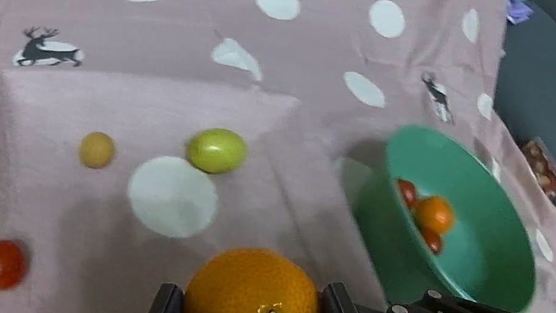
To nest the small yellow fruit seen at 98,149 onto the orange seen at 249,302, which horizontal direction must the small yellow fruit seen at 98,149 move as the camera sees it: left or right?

Right

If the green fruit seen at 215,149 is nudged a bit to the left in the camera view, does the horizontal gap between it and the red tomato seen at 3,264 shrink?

Yes

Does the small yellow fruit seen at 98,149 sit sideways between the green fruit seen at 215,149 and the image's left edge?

Yes

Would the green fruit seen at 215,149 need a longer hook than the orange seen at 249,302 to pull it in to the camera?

Yes

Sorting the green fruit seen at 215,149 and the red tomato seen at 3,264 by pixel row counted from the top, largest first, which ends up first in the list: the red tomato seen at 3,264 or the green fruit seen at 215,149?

The red tomato

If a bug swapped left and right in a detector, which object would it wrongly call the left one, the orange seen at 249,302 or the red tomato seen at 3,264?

The orange

